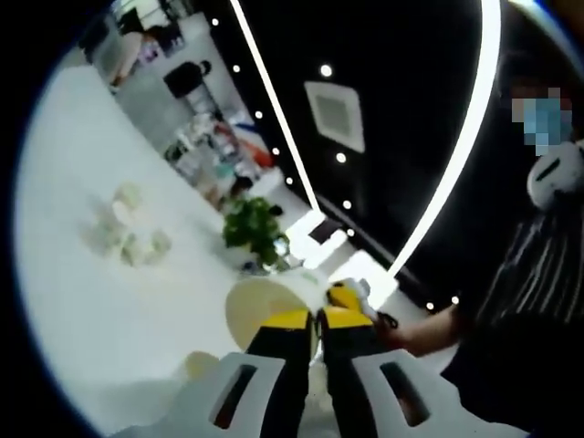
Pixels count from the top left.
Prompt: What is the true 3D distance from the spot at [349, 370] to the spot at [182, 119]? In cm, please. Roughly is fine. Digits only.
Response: 504

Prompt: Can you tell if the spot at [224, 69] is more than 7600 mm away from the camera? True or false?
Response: False

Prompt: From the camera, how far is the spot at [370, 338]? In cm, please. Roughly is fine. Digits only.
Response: 7

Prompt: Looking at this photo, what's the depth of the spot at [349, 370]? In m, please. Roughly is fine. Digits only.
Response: 0.05

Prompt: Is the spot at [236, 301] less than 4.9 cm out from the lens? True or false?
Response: False

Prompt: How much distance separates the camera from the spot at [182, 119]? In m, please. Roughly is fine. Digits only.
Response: 3.24

